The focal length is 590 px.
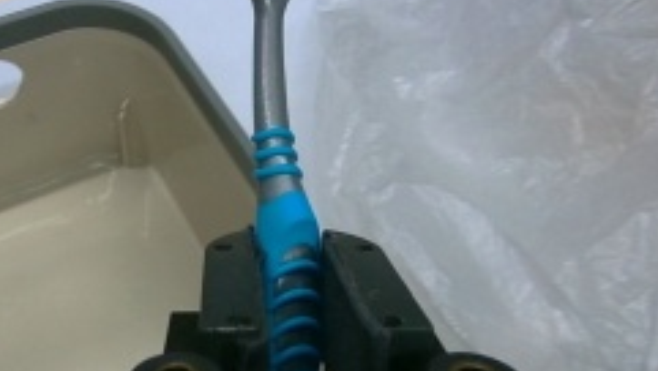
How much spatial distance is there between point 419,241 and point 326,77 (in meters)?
0.112

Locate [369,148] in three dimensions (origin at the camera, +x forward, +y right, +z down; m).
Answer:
(0.323, 0.020, -0.019)

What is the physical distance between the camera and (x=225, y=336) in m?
0.065

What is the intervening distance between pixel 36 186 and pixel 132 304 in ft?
0.255

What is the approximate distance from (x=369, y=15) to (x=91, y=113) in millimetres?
194

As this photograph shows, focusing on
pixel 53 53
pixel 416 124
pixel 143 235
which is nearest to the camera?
pixel 53 53

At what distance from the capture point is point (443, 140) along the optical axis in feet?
1.096

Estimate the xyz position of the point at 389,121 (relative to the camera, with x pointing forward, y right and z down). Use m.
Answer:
(0.336, 0.031, -0.034)

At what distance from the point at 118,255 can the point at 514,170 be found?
0.681 ft

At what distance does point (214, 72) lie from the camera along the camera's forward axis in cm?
33.9

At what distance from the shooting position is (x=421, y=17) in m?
0.391

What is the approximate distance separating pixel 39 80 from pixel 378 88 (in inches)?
7.27

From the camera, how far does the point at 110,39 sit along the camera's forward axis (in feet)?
0.773

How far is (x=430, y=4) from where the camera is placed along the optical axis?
1.307 feet

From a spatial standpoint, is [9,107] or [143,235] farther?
[143,235]

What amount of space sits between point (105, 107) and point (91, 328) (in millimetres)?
99

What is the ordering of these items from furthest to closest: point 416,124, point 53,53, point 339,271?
point 416,124 > point 53,53 > point 339,271

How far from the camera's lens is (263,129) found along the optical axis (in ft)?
0.308

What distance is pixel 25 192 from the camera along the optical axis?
0.265m

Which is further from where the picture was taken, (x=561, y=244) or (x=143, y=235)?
(x=561, y=244)

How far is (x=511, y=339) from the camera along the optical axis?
275 mm

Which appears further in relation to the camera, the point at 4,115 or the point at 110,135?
the point at 110,135

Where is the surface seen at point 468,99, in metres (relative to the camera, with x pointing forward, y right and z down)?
(0.355, 0.076, -0.047)
